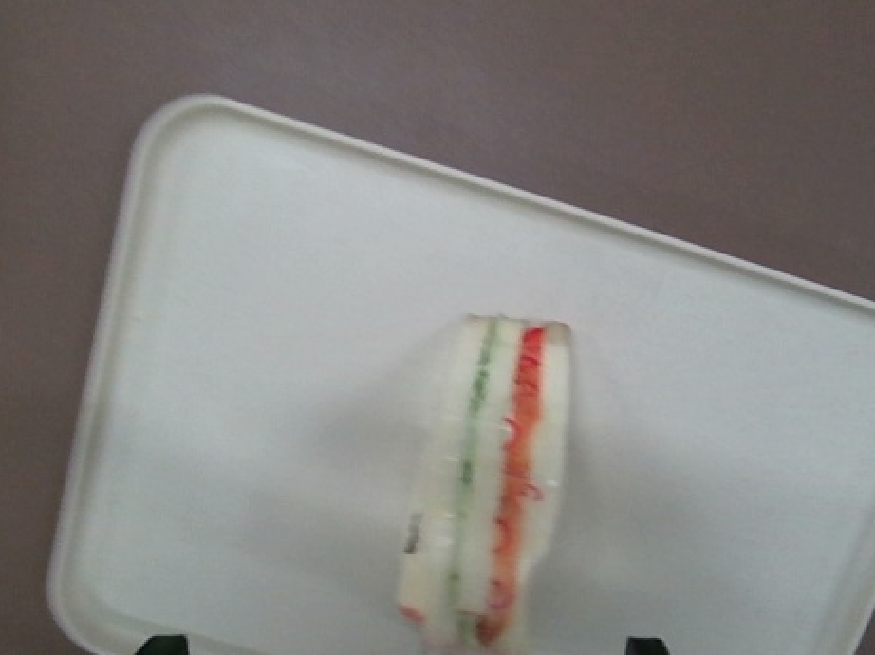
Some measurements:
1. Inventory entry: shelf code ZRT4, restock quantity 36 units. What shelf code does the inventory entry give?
The shelf code is ZRT4.
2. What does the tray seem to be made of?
Plastic
3. How much more must the gripper move forward for its fingers to be level with the tray at pixel [236, 289]?
182 mm
4. State the lateral offset of the tray at pixel [236, 289] with respect to the gripper tips.
91 mm to the left
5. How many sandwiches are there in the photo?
There is one sandwich.
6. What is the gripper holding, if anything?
The gripper isn't holding anything.
